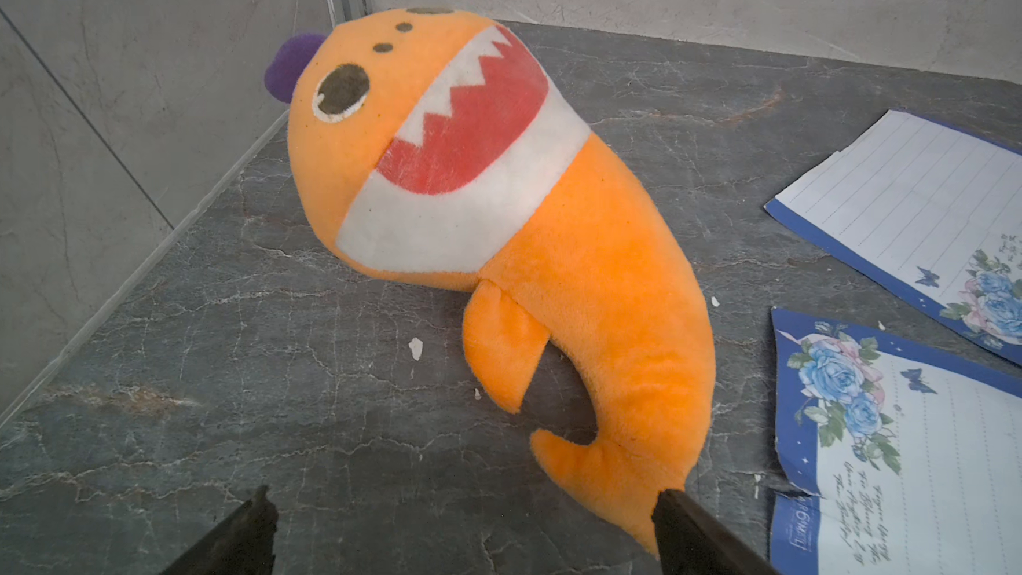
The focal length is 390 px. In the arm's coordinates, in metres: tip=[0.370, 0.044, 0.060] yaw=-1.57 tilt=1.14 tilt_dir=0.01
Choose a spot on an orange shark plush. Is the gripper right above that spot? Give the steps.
Orange shark plush: pixel (512, 239)
Spot straight below the gripper: (466, 550)
Gap right in the picture ~ 0.017 m
Gap up in the picture ~ 0.082 m
Picture right, in the arm's axes = (cos(yaw), sin(yaw)) = (cos(-1.57), sin(-1.57)) = (0.001, -1.000)
Picture up, in the arm's axes = (-sin(yaw), cos(yaw)) = (1.000, 0.001)
Move = gap right * picture right + gap up * picture up = 0.017 * (0.001, -1.000) + 0.082 * (1.000, 0.001) = (0.082, -0.017) m
New position = tip + move = (0.370, 0.044) + (0.082, -0.017) = (0.452, 0.027) m
Distance to move = sqrt(0.082**2 + (-0.017)**2) = 0.084 m
Lined up (within 0.02 m)? 0.084 >= 0.02, so no
